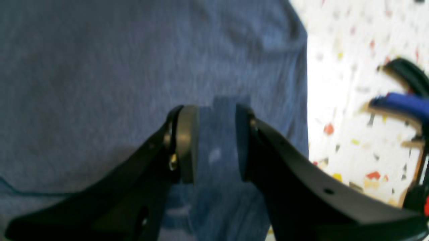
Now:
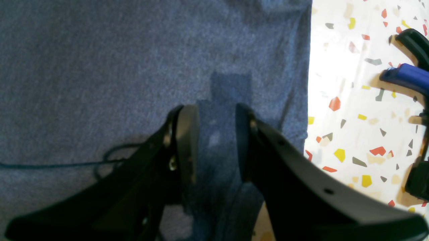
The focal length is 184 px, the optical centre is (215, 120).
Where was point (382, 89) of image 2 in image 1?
[372, 116]
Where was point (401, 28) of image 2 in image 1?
[390, 58]
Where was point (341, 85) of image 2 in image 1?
[333, 112]
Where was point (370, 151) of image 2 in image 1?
[366, 175]
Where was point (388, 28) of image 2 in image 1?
[375, 58]
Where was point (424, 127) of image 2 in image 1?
[417, 151]
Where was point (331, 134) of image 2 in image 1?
[327, 158]
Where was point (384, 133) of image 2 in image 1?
[377, 158]
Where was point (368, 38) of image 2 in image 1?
[356, 68]
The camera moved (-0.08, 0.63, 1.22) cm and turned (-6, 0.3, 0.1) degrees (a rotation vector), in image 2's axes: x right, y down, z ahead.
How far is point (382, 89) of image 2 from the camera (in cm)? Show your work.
Same point in image 1: (372, 116)
Lens distortion: small
Corrected for the turn = (372, 116) rotated by (6, -0.3, -0.1) degrees = (372, 96)
Disparity in x = 372 - 382 = -10 px
Pixels from centre = 372 - 215 = 157 px
Depth = (focal length · move right - pixels from centre · move ahead) / disparity = (184 · (-0.08) - 157 · 1.22) / (-10) = (-14.72 - 191.54) / (-10) = -206.26 / (-10) = 20.6 cm
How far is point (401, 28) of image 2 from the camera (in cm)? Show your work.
Same point in image 1: (390, 58)
Lens distortion: too large to triangulate
Depth by eye ≈ 21.7 cm
